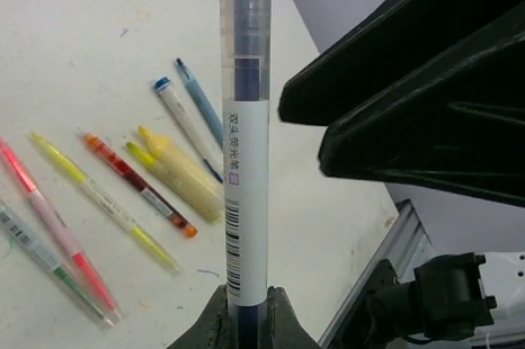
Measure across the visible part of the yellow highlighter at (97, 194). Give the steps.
Real span ≈ 14.3 cm
Endpoints: (32, 135), (179, 270)
Span in pixels = √((179 - 32)² + (270 - 135)²) = 200 px
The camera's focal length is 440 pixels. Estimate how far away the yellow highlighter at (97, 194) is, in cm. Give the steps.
Depth = focal length · real span / span in pixels = 440 · 14.3 / 200 = 31.5 cm
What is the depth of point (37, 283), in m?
0.268
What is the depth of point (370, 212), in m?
0.666
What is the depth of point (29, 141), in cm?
29.1
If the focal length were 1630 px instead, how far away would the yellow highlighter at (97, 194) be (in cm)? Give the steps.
Depth = focal length · real span / span in pixels = 1630 · 14.3 / 200 = 116.5 cm
